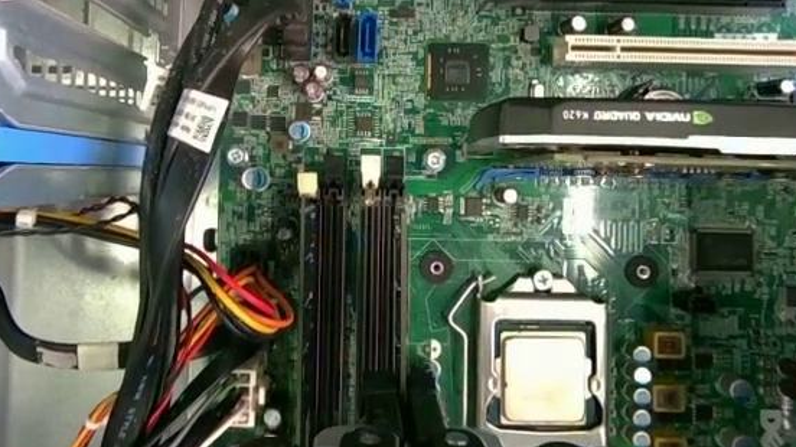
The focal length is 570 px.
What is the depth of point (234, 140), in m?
0.21
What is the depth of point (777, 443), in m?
0.20
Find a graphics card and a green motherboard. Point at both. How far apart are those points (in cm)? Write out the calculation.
Graphics card: at (643, 130), depth ≈ 13.8 cm
Green motherboard: at (470, 67), depth ≈ 20.9 cm
Offset across the image ≈ 3.7 cm
Depth offset = 20.9 - 13.8 = 7.1 cm
Total distance = √(offset across the image² + depth offset²) = √(3.7² + 7.1²) = 8.0 cm
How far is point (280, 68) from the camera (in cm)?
21.0
